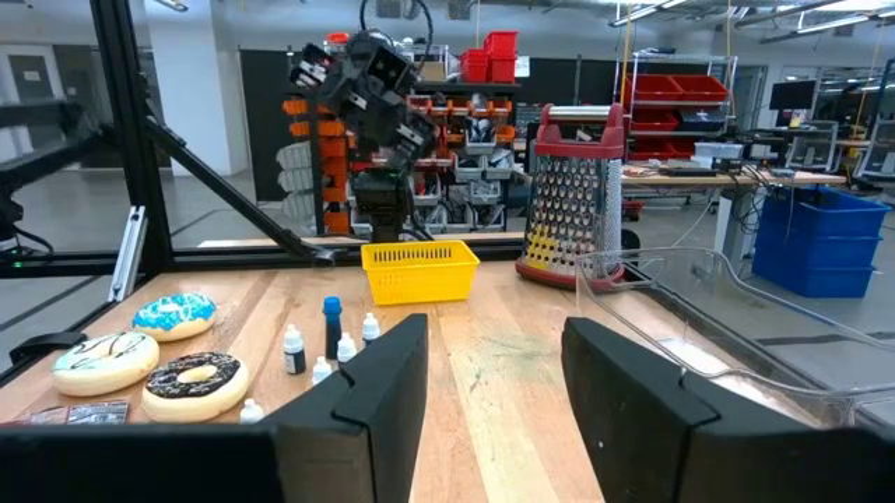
For the donut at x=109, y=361 to come early in a sideways sweep across the picture, which side should the sweep start on, right or left?
Left.

If this photo were flipped left-to-right, on which side would the donut appear, left or right?
Right.

